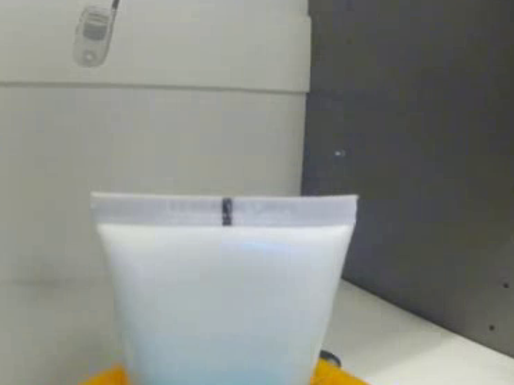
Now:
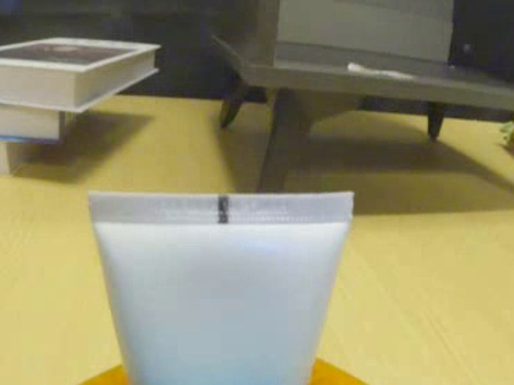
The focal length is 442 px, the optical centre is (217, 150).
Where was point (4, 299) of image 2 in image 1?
out of view
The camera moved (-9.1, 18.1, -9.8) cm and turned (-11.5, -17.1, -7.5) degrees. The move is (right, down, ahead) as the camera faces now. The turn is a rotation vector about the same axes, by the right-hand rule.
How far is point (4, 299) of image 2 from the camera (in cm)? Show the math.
Same point in image 1: out of view, so can't triangulate
Estimated depth ≈ 11.2 cm
